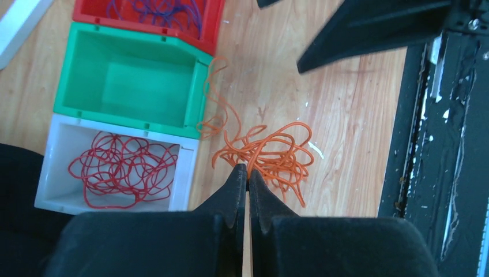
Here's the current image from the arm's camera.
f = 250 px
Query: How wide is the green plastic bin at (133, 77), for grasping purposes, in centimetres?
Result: It measures about 11.9 centimetres.
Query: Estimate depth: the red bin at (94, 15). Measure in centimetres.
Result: It's roughly 33.7 centimetres from the lens.
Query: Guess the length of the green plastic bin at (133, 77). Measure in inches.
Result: It measures roughly 7.0 inches.
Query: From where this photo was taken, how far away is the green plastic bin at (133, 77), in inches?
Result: The camera is 15.4 inches from the green plastic bin at (133, 77).
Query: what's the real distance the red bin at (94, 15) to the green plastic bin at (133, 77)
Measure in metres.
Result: Straight line: 0.094 metres.
